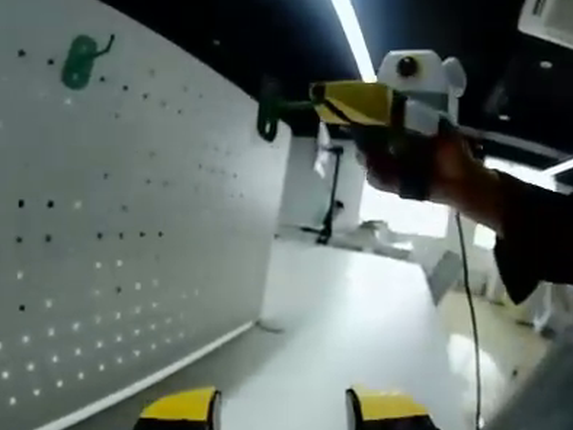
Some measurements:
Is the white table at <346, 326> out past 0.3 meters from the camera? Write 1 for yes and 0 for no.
1
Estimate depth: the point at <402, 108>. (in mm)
It's roughly 191 millimeters from the lens.
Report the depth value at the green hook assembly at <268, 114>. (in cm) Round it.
Looks like 18 centimeters.
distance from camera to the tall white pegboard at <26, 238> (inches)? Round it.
Around 6 inches.
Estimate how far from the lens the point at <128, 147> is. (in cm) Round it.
It's about 24 centimeters away.
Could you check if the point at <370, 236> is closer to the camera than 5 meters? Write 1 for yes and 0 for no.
1
